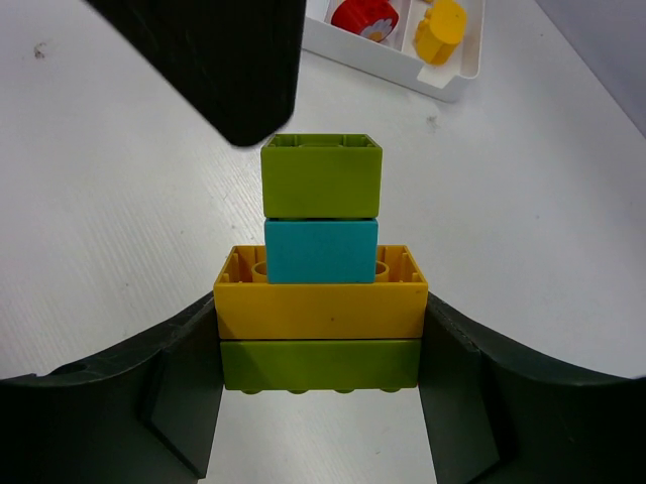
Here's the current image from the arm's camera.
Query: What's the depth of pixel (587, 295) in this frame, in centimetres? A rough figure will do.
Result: 38 cm.
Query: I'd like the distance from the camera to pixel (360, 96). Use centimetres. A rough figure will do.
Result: 39 cm.
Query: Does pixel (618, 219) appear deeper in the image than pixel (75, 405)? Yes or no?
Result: Yes.
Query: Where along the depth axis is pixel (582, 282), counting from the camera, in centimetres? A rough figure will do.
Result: 38 cm.
